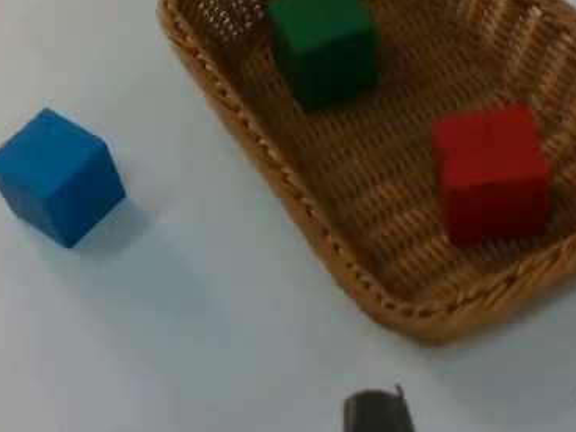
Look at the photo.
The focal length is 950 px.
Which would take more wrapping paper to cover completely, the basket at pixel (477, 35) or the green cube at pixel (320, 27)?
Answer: the basket
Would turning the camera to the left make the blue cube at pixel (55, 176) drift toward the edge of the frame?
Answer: no
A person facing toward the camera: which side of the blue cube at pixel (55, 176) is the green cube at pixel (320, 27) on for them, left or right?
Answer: left
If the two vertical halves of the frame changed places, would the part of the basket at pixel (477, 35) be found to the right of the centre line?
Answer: no
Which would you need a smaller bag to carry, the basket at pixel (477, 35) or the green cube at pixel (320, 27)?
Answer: the green cube
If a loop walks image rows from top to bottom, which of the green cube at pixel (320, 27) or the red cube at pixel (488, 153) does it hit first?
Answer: the green cube
